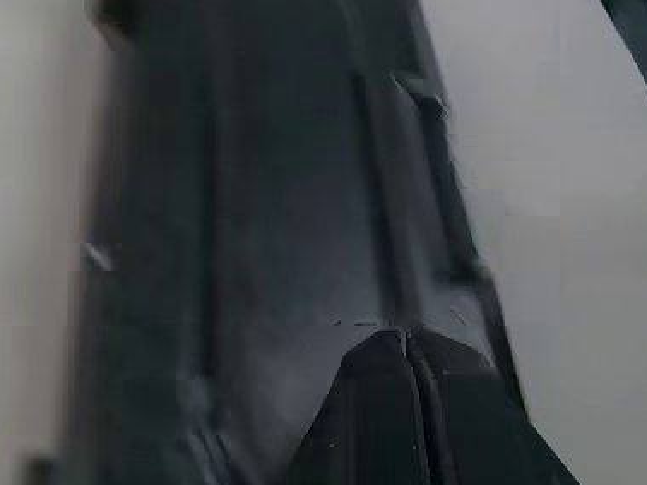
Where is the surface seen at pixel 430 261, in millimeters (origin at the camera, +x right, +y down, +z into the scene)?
(22, 4, 138)

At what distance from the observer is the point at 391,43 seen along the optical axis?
178 mm

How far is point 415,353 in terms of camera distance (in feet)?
0.251

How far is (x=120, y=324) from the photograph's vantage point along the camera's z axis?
0.349 feet

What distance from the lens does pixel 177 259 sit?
116 millimetres

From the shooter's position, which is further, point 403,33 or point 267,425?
point 403,33

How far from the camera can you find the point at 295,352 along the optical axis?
0.110 metres

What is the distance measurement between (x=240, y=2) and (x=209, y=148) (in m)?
0.050

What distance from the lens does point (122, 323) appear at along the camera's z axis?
0.107 m

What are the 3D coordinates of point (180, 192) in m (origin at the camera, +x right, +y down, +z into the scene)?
(-0.026, -0.009, 0.125)

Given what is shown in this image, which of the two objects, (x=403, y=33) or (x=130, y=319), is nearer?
(x=130, y=319)

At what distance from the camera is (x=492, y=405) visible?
6.8 centimetres

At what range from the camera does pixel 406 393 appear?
0.226 ft

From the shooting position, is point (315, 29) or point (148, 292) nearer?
point (148, 292)

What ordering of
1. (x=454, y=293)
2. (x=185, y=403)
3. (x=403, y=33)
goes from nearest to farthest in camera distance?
(x=185, y=403) → (x=454, y=293) → (x=403, y=33)

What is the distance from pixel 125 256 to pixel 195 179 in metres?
0.022

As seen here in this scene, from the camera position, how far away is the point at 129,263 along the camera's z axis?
114 millimetres

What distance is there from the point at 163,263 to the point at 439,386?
61 millimetres

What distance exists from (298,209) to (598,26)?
19.5cm

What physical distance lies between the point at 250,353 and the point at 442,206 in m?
0.063

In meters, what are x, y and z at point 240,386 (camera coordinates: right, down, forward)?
(-0.013, 0.022, 0.103)

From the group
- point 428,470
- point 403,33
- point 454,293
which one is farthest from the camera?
point 403,33
